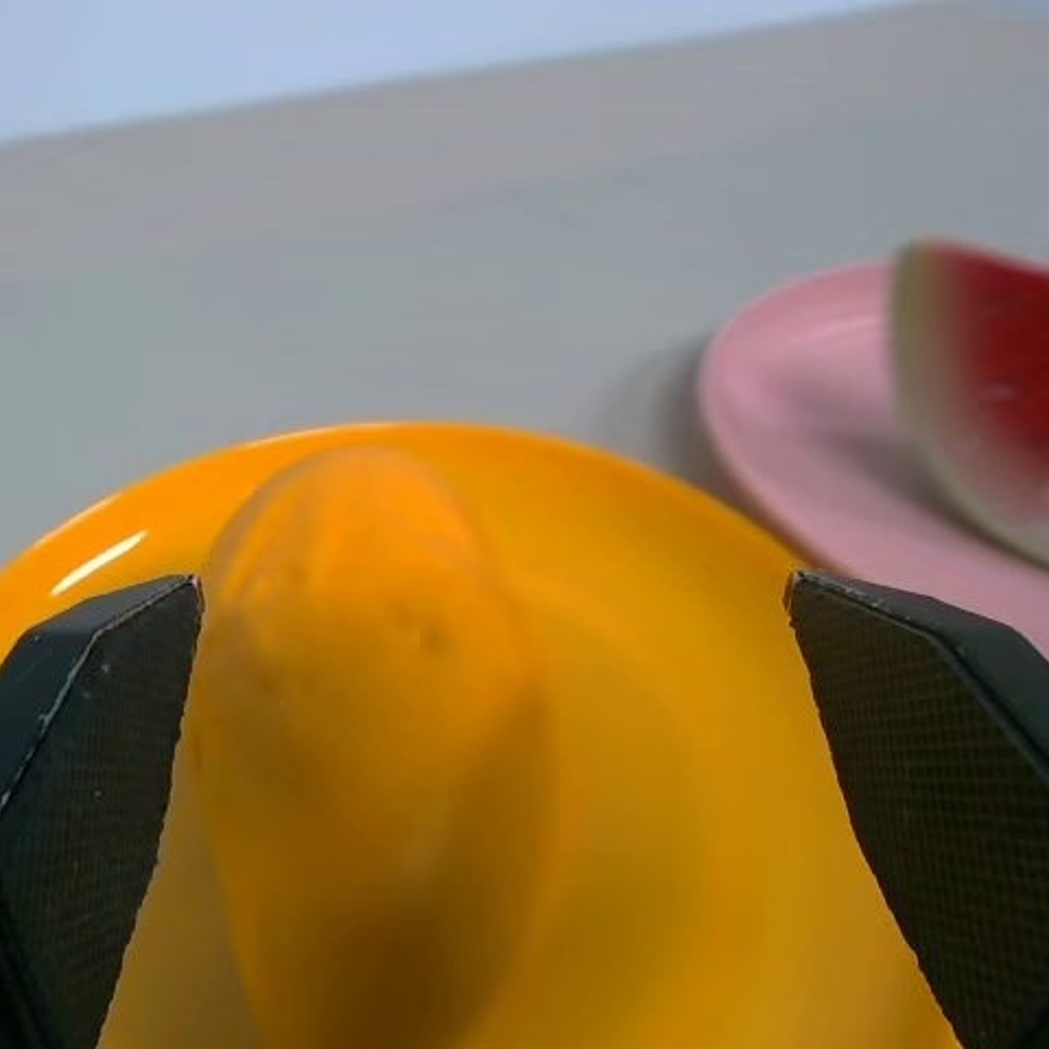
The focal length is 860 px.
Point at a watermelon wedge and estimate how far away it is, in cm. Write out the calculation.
Pixel: (1004, 344)
Opposite edges: (1004, 258), (1004, 543)
Span in pixels = 543 - 258 = 285 px
Real span ≈ 6.9 cm
Distance from the camera = focal length · real span / span in pixels = 860 · 6.9 / 285 = 20.8 cm
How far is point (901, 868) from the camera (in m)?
0.080
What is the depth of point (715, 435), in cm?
24.0
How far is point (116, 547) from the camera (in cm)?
20.6
